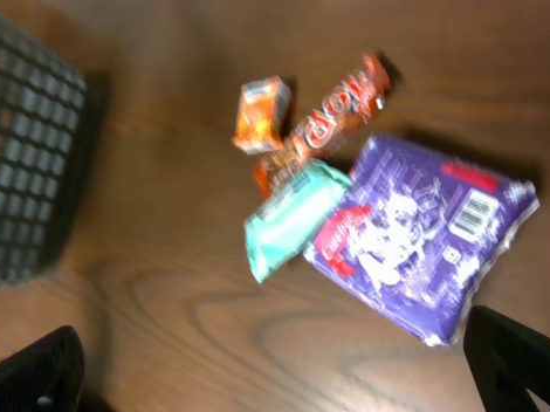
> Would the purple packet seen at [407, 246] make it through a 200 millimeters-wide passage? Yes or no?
Yes.
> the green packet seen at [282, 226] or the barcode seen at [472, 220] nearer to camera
barcode
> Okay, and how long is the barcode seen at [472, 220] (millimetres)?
33
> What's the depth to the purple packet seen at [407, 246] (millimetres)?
271
